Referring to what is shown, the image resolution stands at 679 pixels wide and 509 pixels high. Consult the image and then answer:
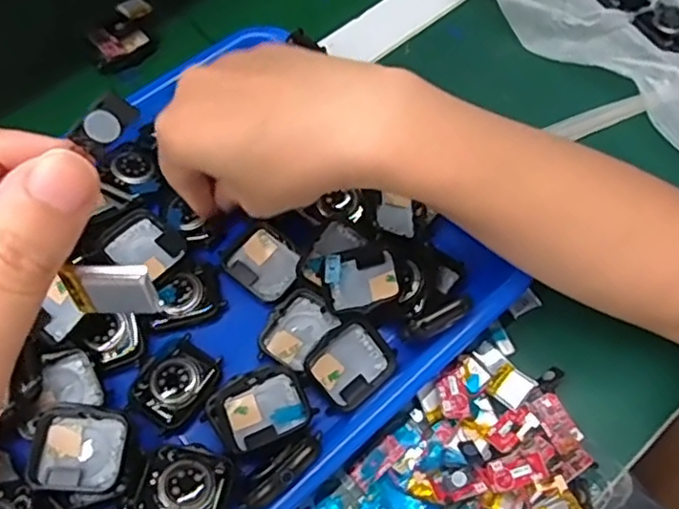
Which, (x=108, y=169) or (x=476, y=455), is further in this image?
(x=108, y=169)

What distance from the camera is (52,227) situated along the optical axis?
13.3 cm

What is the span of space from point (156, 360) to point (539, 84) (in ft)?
1.034

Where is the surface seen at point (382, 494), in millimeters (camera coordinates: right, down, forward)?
(22, 121, 319)

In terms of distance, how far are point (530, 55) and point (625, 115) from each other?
0.080 meters

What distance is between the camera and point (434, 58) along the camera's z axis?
1.525 feet

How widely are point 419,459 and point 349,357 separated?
0.063 metres

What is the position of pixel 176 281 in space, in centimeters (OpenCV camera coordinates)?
(-8.8, 1.5, 35.0)

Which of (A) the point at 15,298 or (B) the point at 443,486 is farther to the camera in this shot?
(B) the point at 443,486

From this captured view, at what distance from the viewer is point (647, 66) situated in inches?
16.84

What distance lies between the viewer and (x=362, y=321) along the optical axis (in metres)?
0.334

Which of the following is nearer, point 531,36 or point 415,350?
point 415,350

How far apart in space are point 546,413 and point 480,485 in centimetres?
5.3

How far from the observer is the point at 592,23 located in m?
0.451

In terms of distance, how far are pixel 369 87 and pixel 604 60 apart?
245mm

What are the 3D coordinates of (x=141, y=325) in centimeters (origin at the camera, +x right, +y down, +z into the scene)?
(-10.4, 3.8, 34.1)

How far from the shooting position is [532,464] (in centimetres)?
29.6

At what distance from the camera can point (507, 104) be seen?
458mm

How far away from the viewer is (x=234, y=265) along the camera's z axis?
36.1cm

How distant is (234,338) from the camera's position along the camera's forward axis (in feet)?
1.143

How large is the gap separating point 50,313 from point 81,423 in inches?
2.38

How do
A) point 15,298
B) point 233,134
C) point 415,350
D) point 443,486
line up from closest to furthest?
point 15,298, point 233,134, point 443,486, point 415,350

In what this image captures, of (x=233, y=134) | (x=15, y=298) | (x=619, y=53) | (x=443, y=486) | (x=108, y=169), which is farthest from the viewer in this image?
(x=619, y=53)
